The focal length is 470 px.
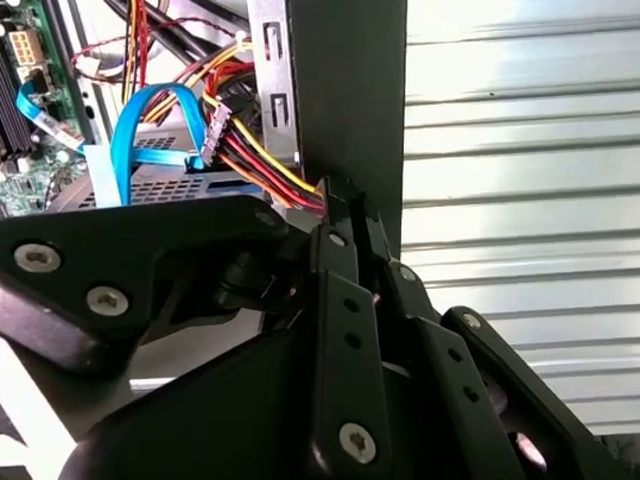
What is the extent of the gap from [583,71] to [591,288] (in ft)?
0.637

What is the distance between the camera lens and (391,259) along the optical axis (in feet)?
0.461

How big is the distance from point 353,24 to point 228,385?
0.118 meters

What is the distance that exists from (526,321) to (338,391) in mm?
414

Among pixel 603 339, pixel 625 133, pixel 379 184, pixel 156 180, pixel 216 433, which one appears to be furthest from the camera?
pixel 603 339

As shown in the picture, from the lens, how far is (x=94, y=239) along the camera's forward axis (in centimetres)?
8.0

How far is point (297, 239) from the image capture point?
0.403ft

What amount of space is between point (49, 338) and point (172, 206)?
0.041m

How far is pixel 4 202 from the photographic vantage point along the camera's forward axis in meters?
0.338

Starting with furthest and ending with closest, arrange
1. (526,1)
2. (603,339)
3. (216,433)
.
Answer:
(603,339), (526,1), (216,433)

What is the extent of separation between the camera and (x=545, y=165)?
360 millimetres

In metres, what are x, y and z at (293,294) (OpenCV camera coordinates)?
(-0.006, 0.013, 0.114)

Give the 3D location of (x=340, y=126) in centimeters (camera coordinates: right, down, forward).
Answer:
(0.7, -3.9, 16.2)

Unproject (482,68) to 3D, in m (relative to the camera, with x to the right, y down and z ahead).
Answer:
(0.110, -0.116, 0.322)

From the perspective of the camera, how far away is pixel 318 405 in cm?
6.8

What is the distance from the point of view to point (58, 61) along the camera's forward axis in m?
0.293

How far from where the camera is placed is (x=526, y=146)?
352 mm

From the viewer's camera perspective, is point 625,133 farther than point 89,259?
Yes

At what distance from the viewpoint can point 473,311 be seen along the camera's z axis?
128 mm

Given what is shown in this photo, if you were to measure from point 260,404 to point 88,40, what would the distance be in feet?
0.992

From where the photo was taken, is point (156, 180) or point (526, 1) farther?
point (526, 1)

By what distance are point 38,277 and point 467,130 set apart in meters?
0.325

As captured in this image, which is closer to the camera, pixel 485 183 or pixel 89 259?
pixel 89 259
